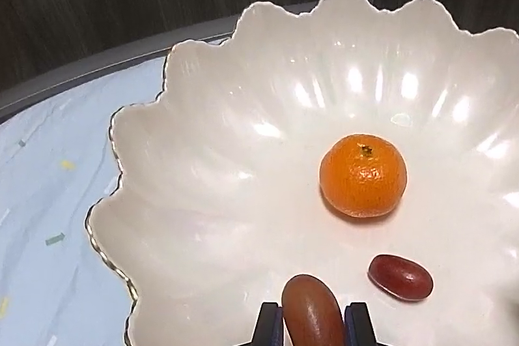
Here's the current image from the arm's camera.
- Pushed sideways the long way to the frame's border, which border does the small red oval fruit near column 400, row 277 hit, right or left?
- left
- Suppose both were swapped for identical balls at the same spots. Which ball would appear tinier, the brownish-red oval fruit near column 313, row 321 or the small red oval fruit near column 400, row 277?
- the small red oval fruit
- Would the small red oval fruit near column 400, row 277 appear on the right or left if this photo were shown unmirrored?
- right
- Using the usual image convention with the origin at the top-left corner, which has a greater row index: the mandarin near column 362, row 176 or the small red oval fruit near column 400, row 277?
- the small red oval fruit
